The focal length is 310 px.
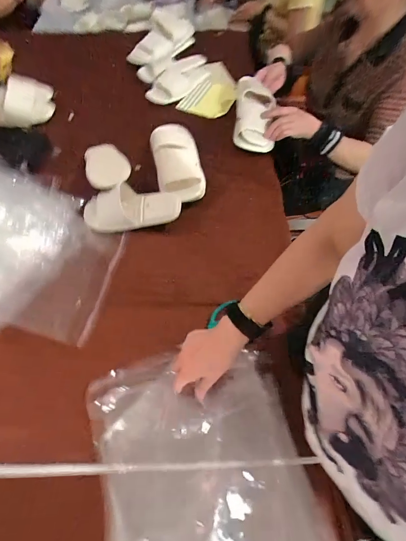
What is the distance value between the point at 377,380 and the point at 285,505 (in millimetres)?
332

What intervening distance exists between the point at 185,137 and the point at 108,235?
1.146 ft

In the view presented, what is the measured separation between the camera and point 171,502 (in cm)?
46.9

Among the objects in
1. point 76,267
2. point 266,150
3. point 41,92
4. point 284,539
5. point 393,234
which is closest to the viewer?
point 393,234

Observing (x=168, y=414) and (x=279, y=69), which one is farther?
(x=279, y=69)

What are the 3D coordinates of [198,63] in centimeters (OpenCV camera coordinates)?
(-1.5, -71.3, 106.3)

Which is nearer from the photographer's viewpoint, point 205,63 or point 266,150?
point 266,150

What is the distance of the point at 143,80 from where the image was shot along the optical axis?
1062 mm

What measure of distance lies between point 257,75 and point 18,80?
727 mm

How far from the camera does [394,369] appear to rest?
0.25 meters

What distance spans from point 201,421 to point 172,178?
1.763 ft

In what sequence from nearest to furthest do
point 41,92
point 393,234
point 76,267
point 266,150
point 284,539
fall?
point 393,234 < point 284,539 < point 76,267 < point 266,150 < point 41,92

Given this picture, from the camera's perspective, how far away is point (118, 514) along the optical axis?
456mm

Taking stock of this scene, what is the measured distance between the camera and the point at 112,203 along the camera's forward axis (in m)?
0.71

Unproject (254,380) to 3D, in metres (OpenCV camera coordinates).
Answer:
(0.091, 0.193, 0.543)

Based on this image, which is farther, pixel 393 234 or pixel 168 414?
pixel 168 414

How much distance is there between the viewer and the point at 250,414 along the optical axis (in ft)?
1.70

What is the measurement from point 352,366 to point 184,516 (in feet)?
1.21

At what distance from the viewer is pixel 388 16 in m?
0.79

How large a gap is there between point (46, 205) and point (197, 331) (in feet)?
1.61

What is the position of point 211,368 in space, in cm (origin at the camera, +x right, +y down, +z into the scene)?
(1.3, 14.8, 46.6)

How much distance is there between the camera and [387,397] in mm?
255

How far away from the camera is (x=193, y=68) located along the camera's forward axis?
103.8cm
